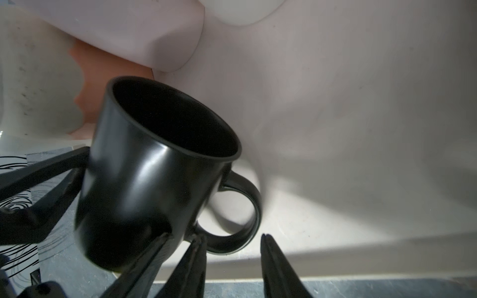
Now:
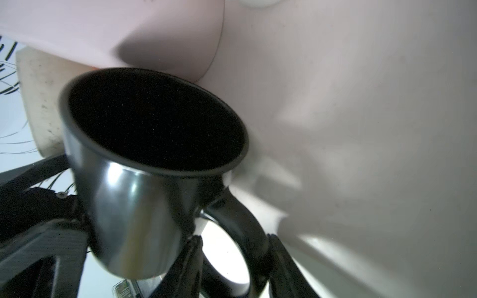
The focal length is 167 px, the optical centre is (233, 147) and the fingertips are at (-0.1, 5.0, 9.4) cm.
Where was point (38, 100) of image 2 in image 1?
[16, 62]
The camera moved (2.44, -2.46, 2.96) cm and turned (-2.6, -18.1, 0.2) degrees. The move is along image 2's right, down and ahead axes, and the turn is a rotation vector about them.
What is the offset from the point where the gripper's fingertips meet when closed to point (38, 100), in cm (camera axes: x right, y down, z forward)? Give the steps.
In image 1: (16, 62)
Lens distortion: small
Corrected for the turn = (16, 62) rotated by (2.6, 18.1, -0.2) degrees = (116, 77)
Parallax in x = 116 - 38 = 78 px
Pixels from centre = 116 - 233 = -117 px
Depth = (focal length * move right - pixels from centre * move ahead) / parallax = (167 * 2.44 - (-117) * 2.96) / 78 = (407.48 - (-346.32)) / 78 = 753.8 / 78 = 9.7 cm
Right of the camera = (x - centre x) * depth / focal length = (38 - 233) * 9.7 / 167 = -11.3 cm
Down from the camera = (y - centre y) * depth / focal length = (100 - 147) * 9.7 / 167 = -2.7 cm
Offset = (right, down, depth) - fingertips = (-11.3, -2.7, 9.7) - (-0.1, 5.0, 9.4) = (-11.2, -7.7, 0.3) cm
If I closed now, would that point be between the fingertips? no
